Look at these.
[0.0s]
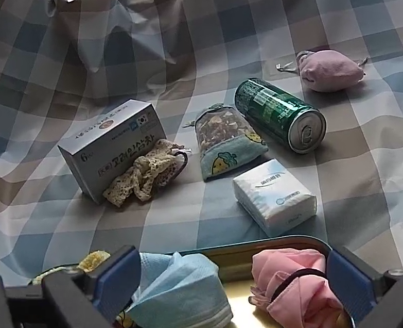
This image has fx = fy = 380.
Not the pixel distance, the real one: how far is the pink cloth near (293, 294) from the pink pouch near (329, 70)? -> About 13.8 inches
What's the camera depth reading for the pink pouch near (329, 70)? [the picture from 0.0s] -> About 19.9 inches
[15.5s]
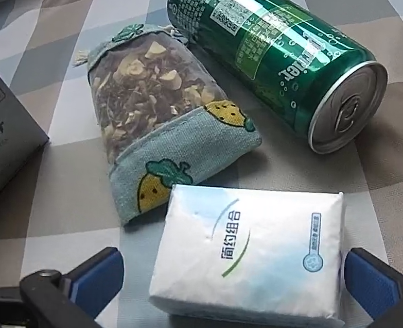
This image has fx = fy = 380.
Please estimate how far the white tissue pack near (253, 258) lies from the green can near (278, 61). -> About 3.7 inches
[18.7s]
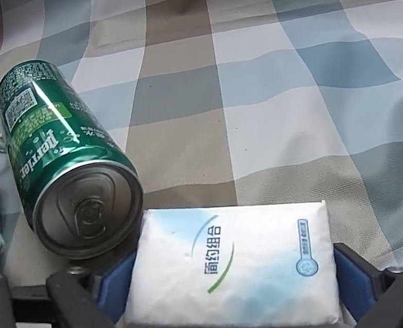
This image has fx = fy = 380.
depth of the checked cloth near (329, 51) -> About 10.9 inches
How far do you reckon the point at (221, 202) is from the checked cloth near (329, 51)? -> About 6.4 inches
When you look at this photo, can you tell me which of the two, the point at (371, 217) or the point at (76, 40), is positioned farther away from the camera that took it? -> The point at (76, 40)
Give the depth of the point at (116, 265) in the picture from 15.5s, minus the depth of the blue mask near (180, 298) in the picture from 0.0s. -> -3.4 inches
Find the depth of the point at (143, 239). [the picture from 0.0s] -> About 15.8 inches
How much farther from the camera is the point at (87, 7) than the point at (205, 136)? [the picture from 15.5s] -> About 6.2 inches
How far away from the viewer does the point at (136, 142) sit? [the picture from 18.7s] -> About 9.4 inches
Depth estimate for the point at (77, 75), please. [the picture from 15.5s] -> About 10.9 inches
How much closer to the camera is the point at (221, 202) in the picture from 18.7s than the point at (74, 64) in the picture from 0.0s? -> 23.0 inches
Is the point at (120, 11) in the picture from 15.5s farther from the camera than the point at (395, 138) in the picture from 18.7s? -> Yes
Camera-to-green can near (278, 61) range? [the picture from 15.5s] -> About 6.7 inches
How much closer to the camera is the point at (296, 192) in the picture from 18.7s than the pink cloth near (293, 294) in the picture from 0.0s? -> 3.4 inches
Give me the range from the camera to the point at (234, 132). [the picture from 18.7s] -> About 8.9 inches
